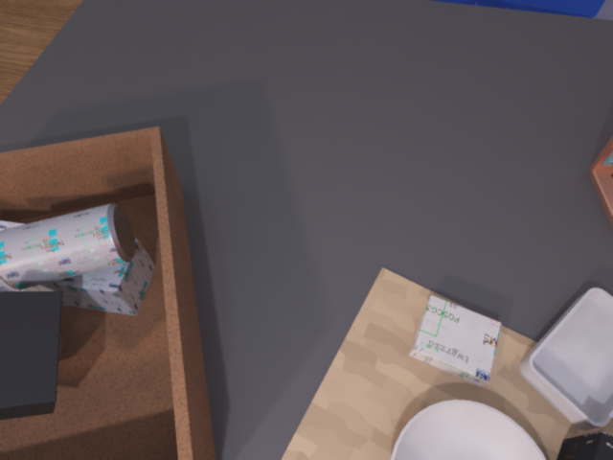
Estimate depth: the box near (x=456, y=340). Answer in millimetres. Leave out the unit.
502
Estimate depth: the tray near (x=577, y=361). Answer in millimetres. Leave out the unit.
513
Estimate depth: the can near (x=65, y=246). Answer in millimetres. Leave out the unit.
434
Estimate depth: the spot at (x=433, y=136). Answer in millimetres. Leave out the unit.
711
